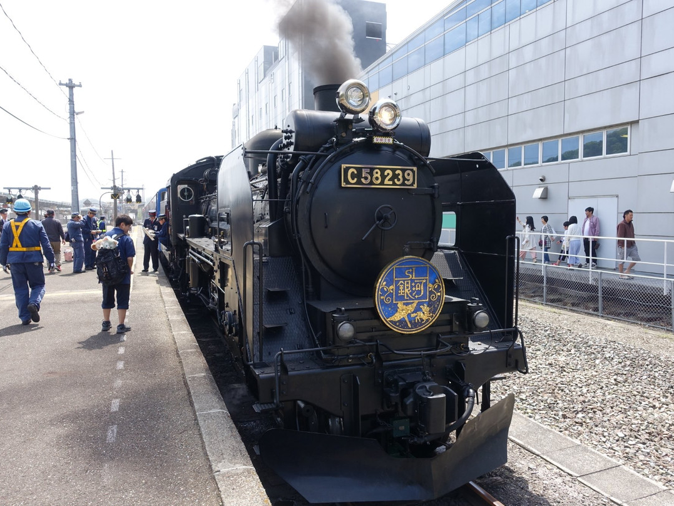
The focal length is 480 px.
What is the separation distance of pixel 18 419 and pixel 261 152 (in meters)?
2.82

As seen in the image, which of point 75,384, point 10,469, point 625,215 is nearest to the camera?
point 10,469

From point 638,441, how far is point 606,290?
630 cm

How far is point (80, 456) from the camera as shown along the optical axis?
3.22 m

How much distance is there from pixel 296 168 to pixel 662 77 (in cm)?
1179

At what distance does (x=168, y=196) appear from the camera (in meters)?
10.7

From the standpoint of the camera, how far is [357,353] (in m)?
3.43

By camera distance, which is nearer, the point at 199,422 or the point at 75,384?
the point at 199,422

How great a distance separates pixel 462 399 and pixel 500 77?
15662 mm

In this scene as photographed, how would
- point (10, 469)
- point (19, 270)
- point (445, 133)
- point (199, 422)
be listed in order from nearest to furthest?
1. point (10, 469)
2. point (199, 422)
3. point (19, 270)
4. point (445, 133)

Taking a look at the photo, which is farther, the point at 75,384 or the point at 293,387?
the point at 75,384

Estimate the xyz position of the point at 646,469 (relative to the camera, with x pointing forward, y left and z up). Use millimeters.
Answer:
(3613, -2320, -1619)

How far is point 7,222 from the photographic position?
6.58 m

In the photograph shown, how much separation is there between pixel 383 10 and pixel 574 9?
724cm

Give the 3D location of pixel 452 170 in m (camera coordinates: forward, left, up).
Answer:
(4.93, -1.18, 0.84)

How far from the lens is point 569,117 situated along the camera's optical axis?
14059 mm

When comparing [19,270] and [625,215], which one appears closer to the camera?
[19,270]

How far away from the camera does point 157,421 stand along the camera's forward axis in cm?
371

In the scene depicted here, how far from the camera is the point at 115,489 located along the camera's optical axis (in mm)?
2853

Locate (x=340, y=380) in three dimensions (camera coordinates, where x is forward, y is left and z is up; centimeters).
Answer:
(325, -2, -86)

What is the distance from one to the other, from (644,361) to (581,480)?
3022 mm

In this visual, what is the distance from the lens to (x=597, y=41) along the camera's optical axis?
1312 centimetres

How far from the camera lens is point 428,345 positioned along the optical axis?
3706 mm
